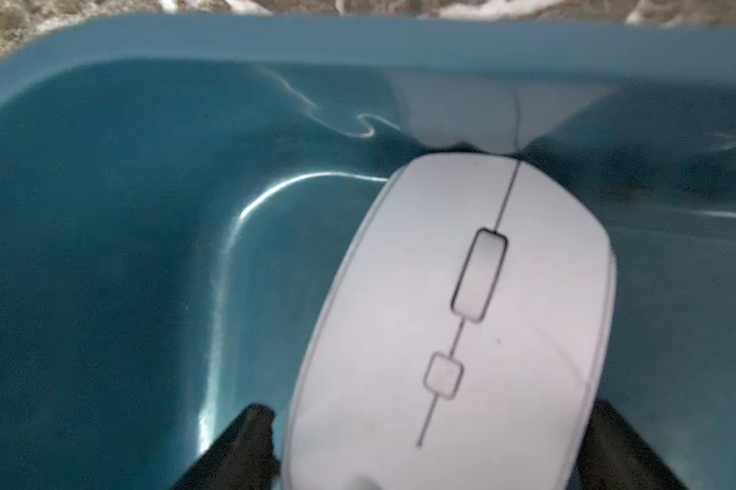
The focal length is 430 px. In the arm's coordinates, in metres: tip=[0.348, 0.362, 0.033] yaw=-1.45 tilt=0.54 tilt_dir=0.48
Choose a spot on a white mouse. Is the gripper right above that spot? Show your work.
White mouse: at (449, 350)
Going straight down, the gripper lands at: (423, 428)
Gap right in the picture ≈ 0.009 m
Gap up in the picture ≈ 0.021 m
Picture right, in the arm's axes = (cos(yaw), sin(yaw)) = (cos(-1.45), sin(-1.45)) = (0.121, -0.993)
Picture up, in the arm's axes = (-sin(yaw), cos(yaw)) = (0.993, 0.121)
Move = gap right × picture right + gap up × picture up = 0.009 × (0.121, -0.993) + 0.021 × (0.993, 0.121) = (0.022, -0.006) m
Target = tip + move = (0.348, 0.362) + (0.022, -0.006) = (0.370, 0.356) m
Length of the move = √(0.022² + (-0.006)²) = 0.023 m
Lined up (within 0.02 m)? 0.023 ≥ 0.02, so no
